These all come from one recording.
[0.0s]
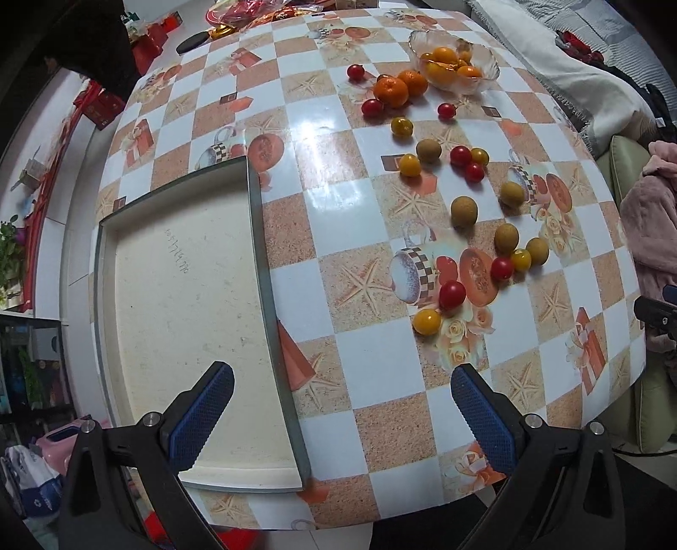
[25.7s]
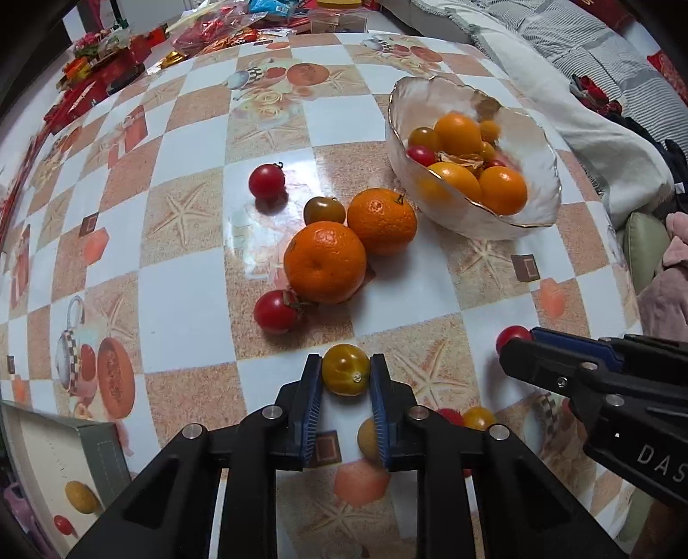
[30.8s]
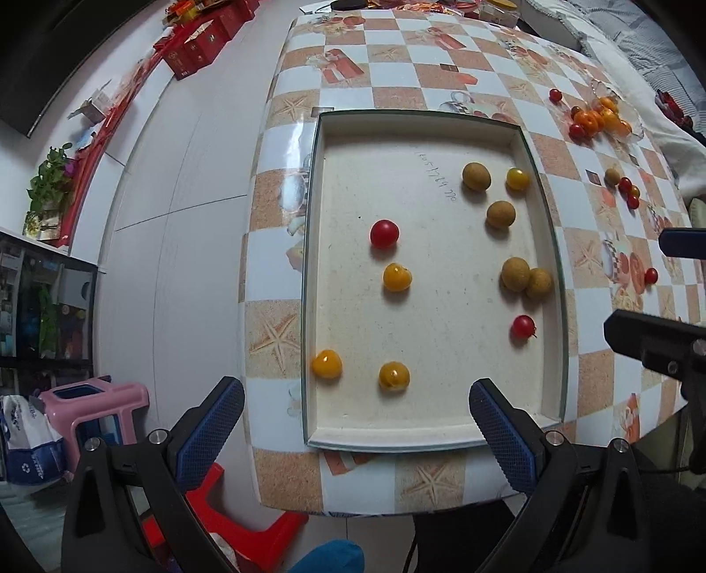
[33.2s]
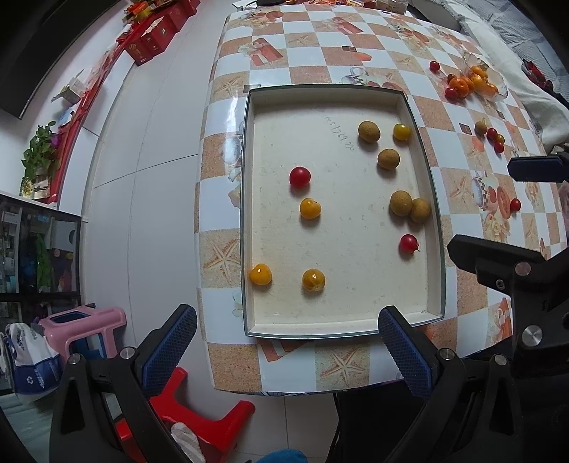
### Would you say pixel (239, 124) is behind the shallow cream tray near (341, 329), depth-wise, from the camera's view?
yep

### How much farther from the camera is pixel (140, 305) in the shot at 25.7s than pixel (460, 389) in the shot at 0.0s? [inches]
1.3 inches

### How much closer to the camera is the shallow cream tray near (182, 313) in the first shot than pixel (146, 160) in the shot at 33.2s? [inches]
28.0 inches

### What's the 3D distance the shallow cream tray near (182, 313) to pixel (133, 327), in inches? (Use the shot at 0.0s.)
3.0 inches

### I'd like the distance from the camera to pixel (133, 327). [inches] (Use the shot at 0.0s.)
8.5 inches

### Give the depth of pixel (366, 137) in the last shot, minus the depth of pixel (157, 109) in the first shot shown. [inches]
-1.7 inches

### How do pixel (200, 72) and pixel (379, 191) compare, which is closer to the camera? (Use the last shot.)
pixel (379, 191)

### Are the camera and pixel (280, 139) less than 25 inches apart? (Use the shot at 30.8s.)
yep

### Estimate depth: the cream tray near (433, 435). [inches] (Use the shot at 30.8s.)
7.6 inches

